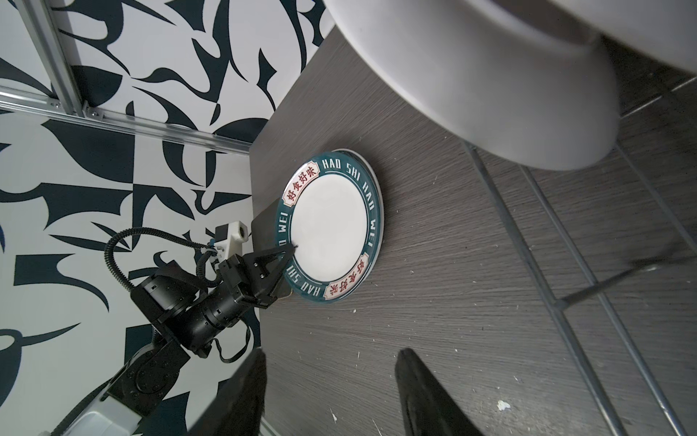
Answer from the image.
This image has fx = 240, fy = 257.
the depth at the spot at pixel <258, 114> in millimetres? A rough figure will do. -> About 685 millimetres from the camera.
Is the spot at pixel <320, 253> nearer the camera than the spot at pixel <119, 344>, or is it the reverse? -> The spot at pixel <320, 253>, by the look of it.
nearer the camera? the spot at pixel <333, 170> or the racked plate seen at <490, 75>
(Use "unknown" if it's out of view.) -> The racked plate seen at <490, 75> sits closer.
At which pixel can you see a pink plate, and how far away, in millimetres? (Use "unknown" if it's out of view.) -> unknown
